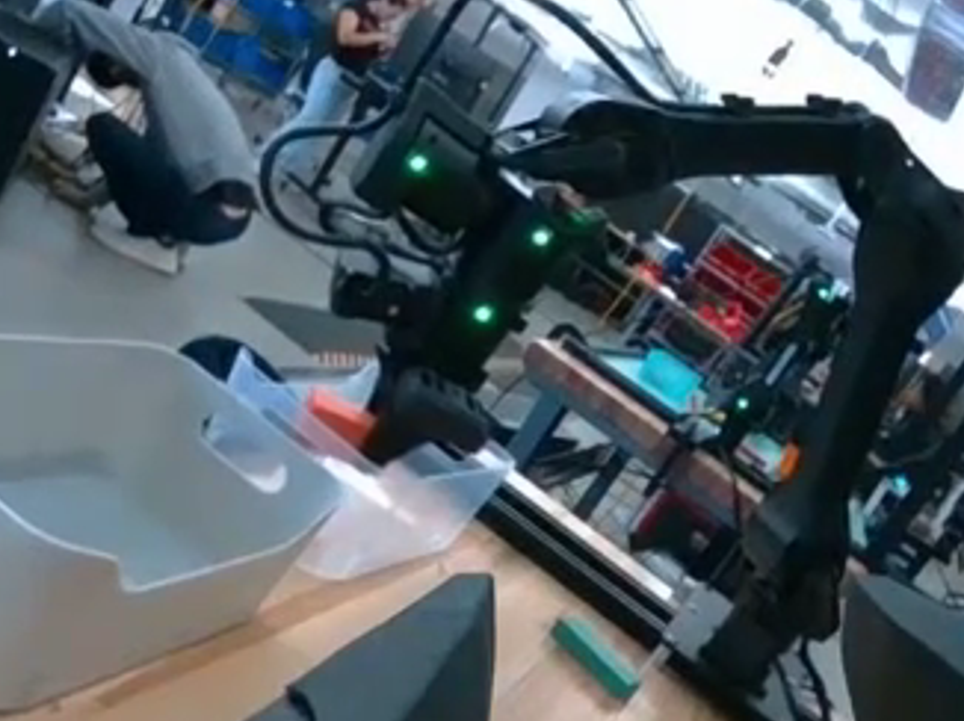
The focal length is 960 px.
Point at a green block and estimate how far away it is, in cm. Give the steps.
Location: (575, 636)
Edge pixels: (559, 619), (632, 692)
Size in the image = √((632 − 559)² + (692 − 619)²) = 103 px
Physical size ≈ 7.4 cm
Distance from the camera = focal length × physical size ÷ size in the image = 960 × 7.4 ÷ 103 = 69.0 cm
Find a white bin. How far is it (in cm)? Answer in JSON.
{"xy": [149, 554], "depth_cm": 47.9}
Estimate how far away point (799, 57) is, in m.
4.383
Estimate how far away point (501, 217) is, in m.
0.571
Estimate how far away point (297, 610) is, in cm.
52.1
